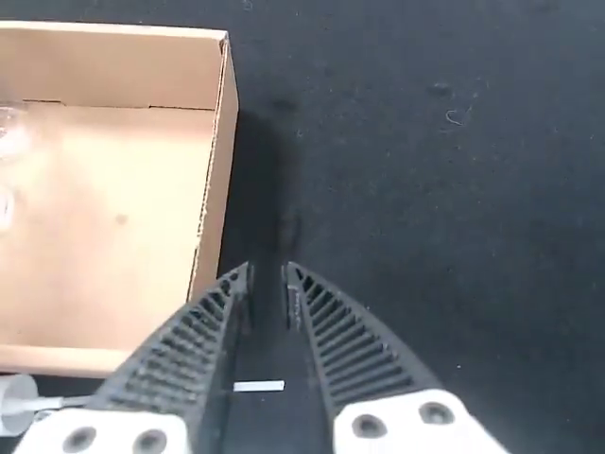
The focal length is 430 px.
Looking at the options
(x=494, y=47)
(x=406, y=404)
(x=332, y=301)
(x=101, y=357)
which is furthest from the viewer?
(x=494, y=47)

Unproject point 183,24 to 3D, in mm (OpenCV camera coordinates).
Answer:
(-72, -125, 272)

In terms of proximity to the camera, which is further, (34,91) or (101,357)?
(34,91)

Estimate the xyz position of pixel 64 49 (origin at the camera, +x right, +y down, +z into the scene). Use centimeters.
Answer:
(-11.1, -8.3, 20.6)

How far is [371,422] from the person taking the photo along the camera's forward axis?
78 mm

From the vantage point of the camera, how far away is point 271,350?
190mm

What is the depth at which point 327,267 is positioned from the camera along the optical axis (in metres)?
0.205

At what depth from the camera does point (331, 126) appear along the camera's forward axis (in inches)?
9.41

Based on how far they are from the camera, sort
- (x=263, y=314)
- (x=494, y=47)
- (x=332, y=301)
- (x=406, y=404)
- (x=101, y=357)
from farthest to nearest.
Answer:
(x=494, y=47) > (x=263, y=314) > (x=101, y=357) > (x=332, y=301) > (x=406, y=404)

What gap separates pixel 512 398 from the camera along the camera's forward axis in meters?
0.180

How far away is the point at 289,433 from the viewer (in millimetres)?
176

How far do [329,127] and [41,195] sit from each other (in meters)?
0.155

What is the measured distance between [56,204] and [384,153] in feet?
0.563

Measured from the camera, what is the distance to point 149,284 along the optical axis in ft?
0.657

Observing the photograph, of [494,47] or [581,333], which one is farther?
[494,47]

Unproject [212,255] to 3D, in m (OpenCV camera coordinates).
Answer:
(-0.036, 0.014, 0.181)

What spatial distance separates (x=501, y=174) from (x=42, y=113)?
251 mm

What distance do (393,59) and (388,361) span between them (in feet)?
0.696

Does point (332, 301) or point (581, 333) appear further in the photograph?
point (581, 333)

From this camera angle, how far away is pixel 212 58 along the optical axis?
20.8cm

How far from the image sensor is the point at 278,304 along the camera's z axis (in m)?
0.199

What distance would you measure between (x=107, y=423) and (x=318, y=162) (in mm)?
174

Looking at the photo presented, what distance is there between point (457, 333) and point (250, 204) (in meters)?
0.115
